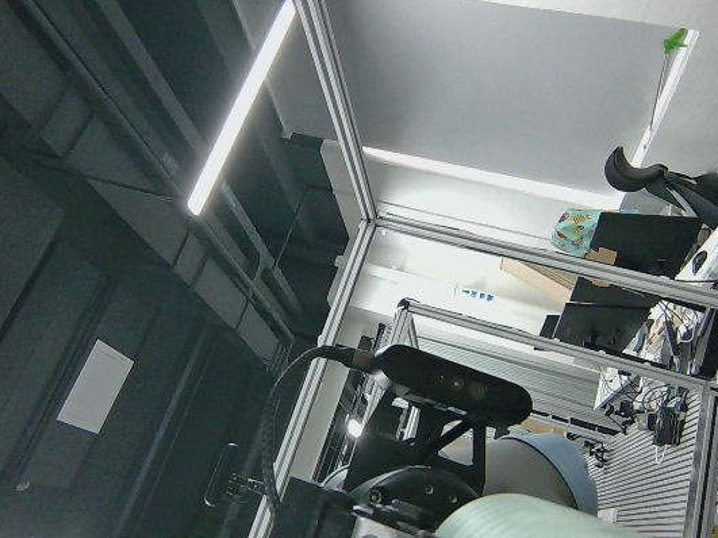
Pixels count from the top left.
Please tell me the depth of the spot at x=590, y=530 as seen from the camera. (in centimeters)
around 12.9 centimeters
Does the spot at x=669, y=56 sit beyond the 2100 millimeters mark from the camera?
yes
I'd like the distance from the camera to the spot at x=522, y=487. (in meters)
around 0.365 meters
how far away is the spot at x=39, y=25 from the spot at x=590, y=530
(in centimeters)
around 301.5 centimeters
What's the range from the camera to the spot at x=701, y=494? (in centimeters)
around 166.2 centimeters
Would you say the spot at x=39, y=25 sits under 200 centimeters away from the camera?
no
